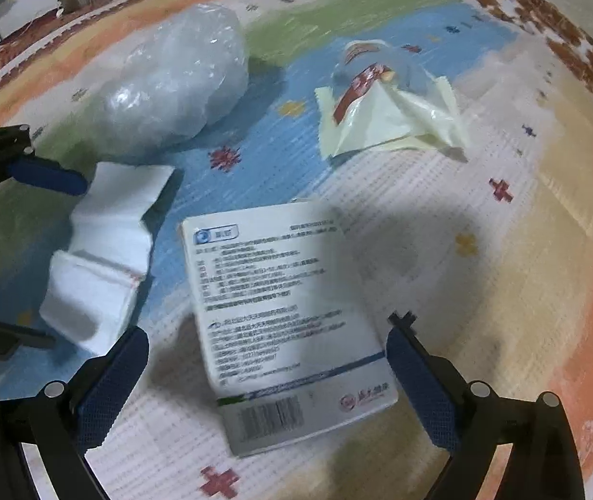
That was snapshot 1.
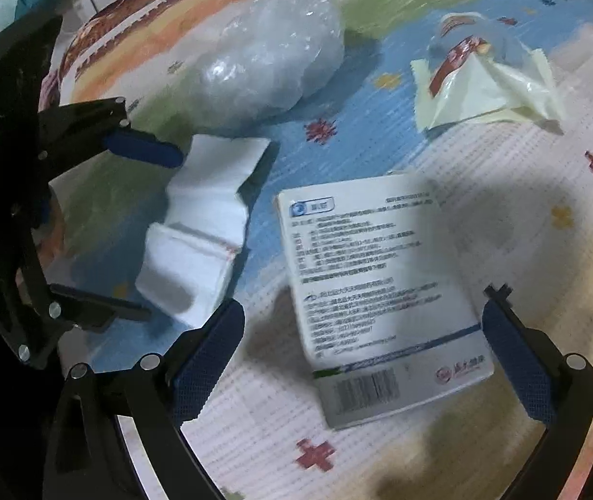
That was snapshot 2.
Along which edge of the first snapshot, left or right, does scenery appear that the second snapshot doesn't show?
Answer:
Right.
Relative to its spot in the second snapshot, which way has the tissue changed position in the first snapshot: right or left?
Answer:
Left.
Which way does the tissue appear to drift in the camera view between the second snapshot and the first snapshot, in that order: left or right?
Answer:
Left.
